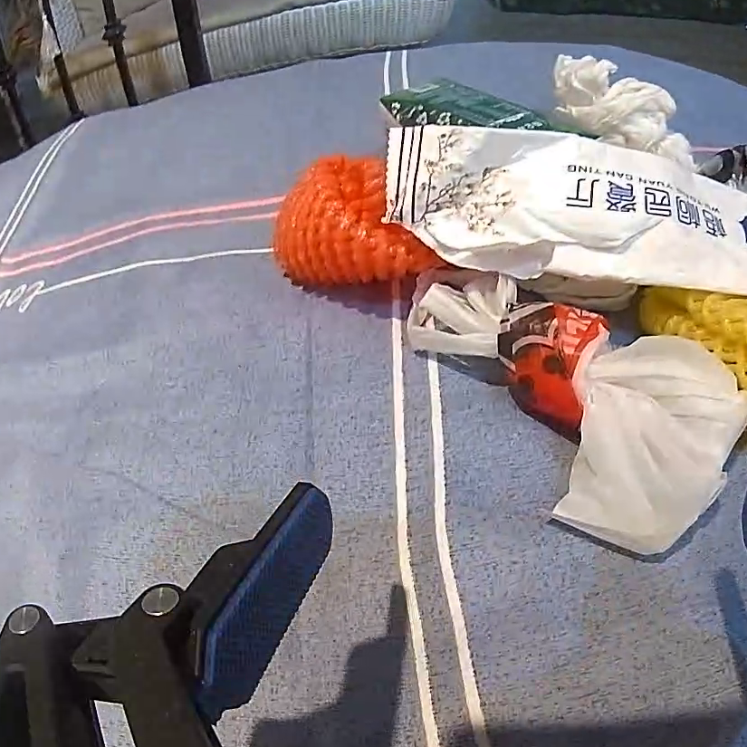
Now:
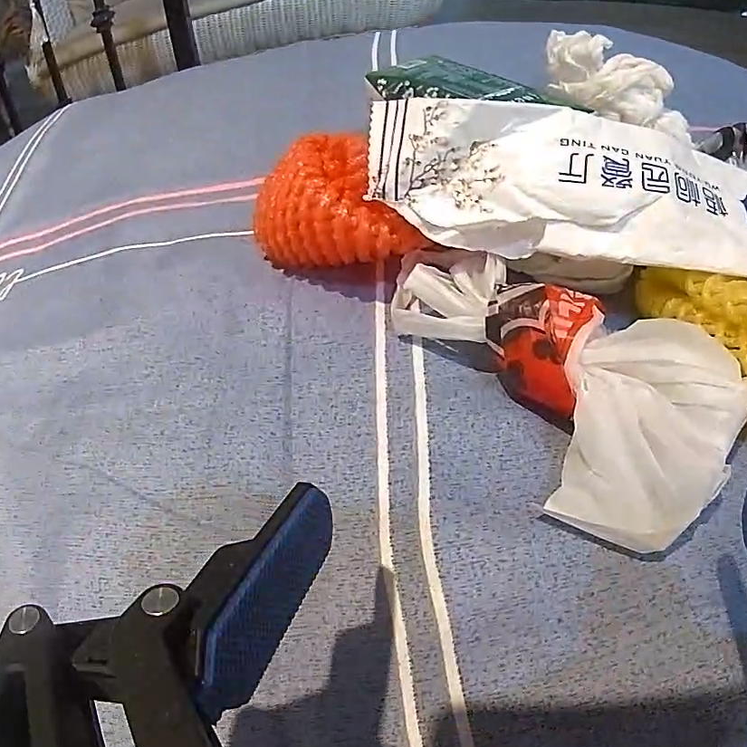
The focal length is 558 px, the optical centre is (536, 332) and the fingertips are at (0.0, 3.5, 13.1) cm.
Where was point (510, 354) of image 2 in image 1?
[520, 369]
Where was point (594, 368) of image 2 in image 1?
[600, 383]
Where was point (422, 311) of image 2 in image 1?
[437, 328]
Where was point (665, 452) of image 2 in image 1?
[665, 462]
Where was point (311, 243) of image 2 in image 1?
[331, 262]
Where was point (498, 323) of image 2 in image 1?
[509, 340]
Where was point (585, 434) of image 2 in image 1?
[591, 444]
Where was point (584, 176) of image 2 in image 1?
[590, 200]
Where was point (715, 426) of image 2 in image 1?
[713, 436]
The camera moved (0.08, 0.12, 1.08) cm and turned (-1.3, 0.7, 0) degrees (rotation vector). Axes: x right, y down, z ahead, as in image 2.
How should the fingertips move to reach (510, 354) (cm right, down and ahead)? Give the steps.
In image 1: (520, 369)
Lens distortion: small
Corrected for the turn = (520, 369) rotated by (1.3, -0.7, 0) degrees = (513, 356)
Parallax in x = 513 - 510 = 3 px, too small to triangulate
Estimated depth ≈ 16.5 cm
Right of the camera = (x - centre x) · depth / focal length = (510 - 536) · 16.5 / 558 = -0.8 cm
Down from the camera = (y - centre y) · depth / focal length = (354 - 332) · 16.5 / 558 = 0.7 cm
From the fingertips = (right, down, depth) - fingertips = (-0.8, 0.7, 16.5) - (0.0, 3.5, 13.1) = (-0.8, -2.8, 3.4) cm
If I closed now, would that point be between the fingertips? no
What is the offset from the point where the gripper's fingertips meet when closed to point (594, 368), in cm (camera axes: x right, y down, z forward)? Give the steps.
In image 1: (600, 383)
Lens distortion: small
Corrected for the turn = (600, 383) rotated by (1.3, -0.7, 0) degrees = (593, 370)
Parallax in y = 370 - 368 = 2 px, too small to triangulate
Estimated depth ≈ 15.2 cm
Right of the camera = (x - centre x) · depth / focal length = (594 - 536) · 15.2 / 558 = 1.6 cm
Down from the camera = (y - centre y) · depth / focal length = (368 - 332) · 15.2 / 558 = 1.0 cm
From the fingertips = (right, down, depth) - fingertips = (1.6, 1.0, 15.2) - (0.0, 3.5, 13.1) = (1.6, -2.5, 2.1) cm
If I closed now, would that point be between the fingertips? no
